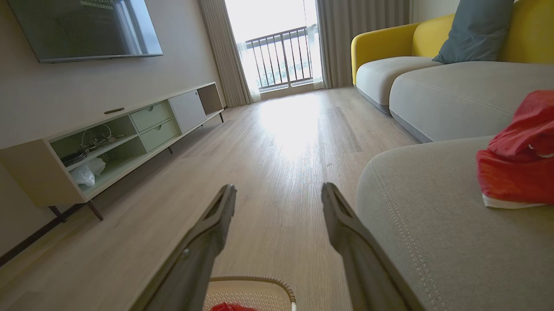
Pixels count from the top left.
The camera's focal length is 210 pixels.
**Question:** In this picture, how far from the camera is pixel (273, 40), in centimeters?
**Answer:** 340.6 centimeters

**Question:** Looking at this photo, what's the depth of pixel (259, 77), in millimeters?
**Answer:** 3690 millimeters

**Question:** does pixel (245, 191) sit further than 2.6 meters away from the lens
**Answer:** nope

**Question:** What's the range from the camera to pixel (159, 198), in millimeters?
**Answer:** 1290 millimeters

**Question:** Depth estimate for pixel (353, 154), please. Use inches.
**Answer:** 49.1 inches

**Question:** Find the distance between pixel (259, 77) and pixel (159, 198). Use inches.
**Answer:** 114.5 inches

